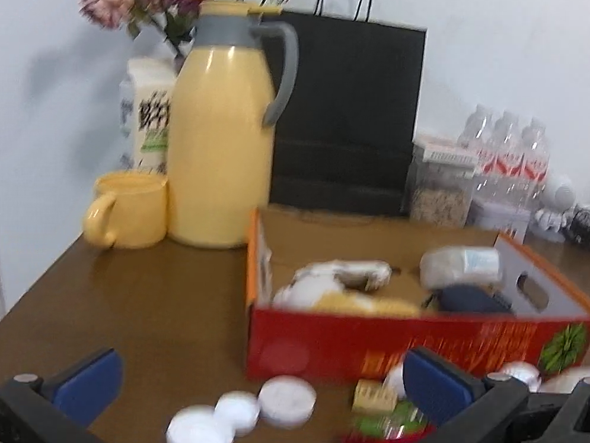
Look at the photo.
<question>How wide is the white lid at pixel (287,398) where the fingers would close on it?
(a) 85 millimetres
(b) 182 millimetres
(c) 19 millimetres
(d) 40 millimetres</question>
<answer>d</answer>
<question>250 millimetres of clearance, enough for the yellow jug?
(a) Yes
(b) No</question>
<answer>a</answer>
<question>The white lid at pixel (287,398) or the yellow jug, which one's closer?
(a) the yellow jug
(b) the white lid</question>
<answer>b</answer>
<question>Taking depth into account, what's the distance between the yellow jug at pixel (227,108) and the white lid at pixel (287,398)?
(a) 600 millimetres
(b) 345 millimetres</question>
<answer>b</answer>
